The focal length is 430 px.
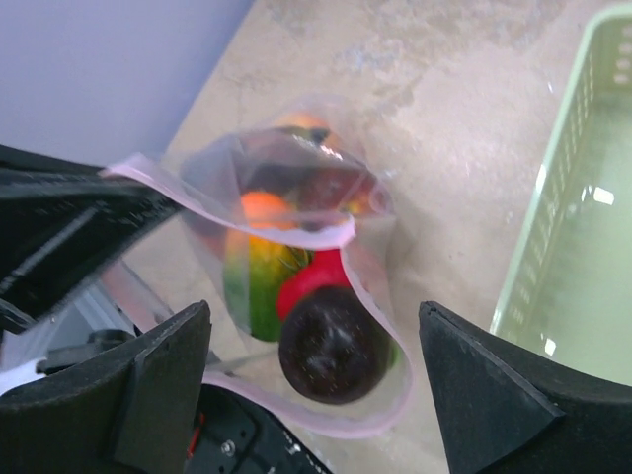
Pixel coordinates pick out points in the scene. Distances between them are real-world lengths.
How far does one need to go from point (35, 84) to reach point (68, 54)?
5.1cm

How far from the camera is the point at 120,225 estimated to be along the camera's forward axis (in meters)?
0.183

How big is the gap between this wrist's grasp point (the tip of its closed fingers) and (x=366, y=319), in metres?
0.085

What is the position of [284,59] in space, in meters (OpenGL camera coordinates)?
(-0.038, 0.219, -0.531)

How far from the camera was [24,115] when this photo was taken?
0.490 meters

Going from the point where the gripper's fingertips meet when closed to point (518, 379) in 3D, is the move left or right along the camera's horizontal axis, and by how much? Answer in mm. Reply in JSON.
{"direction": "right", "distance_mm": 39}

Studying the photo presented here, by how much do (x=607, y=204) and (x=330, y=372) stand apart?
0.246 m

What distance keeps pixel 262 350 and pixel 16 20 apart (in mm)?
429

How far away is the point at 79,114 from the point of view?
0.529 metres

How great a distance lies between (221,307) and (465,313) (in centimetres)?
25.8

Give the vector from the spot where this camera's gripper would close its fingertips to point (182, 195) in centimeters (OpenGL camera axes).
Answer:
(-5.8, 4.6, -4.1)

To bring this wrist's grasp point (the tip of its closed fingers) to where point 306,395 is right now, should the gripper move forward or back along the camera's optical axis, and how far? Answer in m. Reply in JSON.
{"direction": "forward", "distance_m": 0.084}

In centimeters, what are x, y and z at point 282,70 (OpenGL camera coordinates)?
(-4.1, 20.4, -52.9)

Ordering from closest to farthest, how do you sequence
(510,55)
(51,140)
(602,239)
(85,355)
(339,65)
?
1. (602,239)
2. (85,355)
3. (510,55)
4. (339,65)
5. (51,140)

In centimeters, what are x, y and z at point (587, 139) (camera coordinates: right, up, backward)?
(21.2, 7.6, -33.2)

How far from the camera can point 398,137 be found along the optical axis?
0.419 metres

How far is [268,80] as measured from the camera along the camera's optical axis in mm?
536

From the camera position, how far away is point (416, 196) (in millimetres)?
392

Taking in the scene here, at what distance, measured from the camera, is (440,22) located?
43.2 cm

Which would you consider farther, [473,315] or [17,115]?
[17,115]

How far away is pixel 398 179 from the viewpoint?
40.7 cm

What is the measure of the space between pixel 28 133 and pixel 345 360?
0.486 m

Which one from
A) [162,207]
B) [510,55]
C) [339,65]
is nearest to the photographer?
[162,207]

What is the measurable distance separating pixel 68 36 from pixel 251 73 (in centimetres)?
21.0

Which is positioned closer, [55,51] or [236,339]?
[236,339]

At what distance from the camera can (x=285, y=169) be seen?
1.076 feet

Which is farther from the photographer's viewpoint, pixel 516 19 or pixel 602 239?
pixel 516 19
